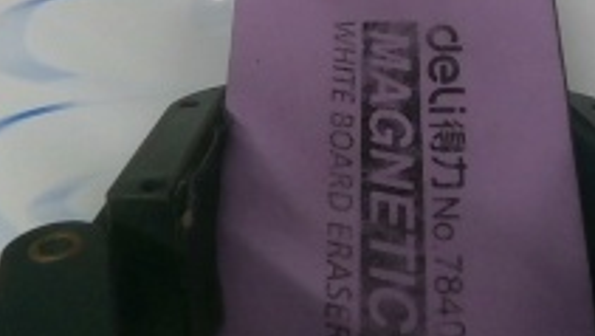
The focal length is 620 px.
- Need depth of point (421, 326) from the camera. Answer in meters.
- 0.072 meters
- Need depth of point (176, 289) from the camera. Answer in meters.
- 0.069 meters
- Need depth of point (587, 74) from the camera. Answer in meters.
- 0.117 meters
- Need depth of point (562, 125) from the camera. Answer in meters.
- 0.075 meters
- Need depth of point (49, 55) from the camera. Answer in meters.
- 0.127 meters
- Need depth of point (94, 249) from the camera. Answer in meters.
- 0.064 meters
